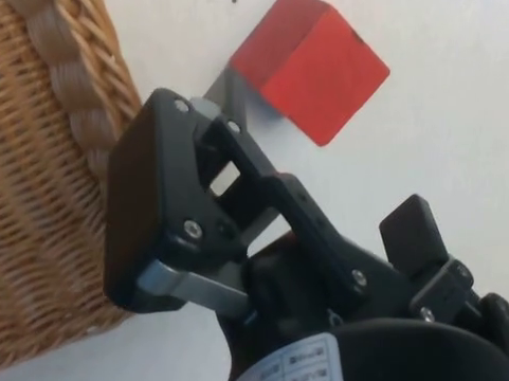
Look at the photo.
Query: How wide must the gripper open to fit around the cube?
Result: 6.6 cm
Query: What's the depth of the cube in this frame?
Result: 30.0 cm
